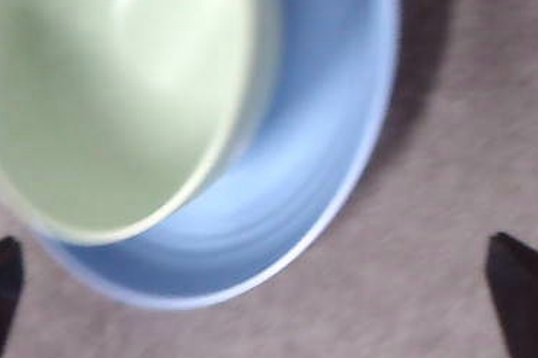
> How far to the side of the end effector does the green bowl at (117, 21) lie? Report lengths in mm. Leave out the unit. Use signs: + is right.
-60
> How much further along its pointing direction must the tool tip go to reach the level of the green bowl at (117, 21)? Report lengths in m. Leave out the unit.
0.175
